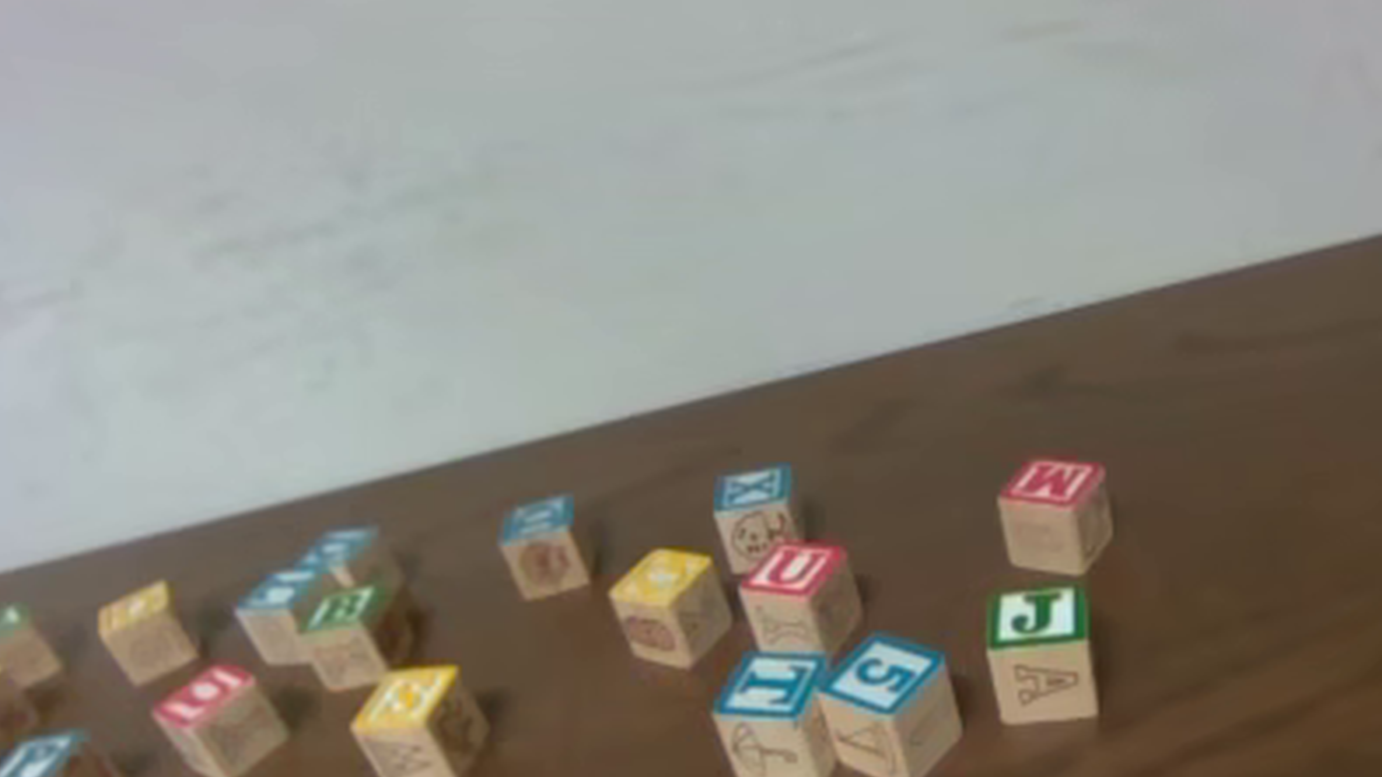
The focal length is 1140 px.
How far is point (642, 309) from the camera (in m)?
0.602
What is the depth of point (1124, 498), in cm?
45.0
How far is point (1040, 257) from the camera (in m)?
0.601
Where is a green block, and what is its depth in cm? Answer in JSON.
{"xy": [1037, 617], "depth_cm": 34.9}
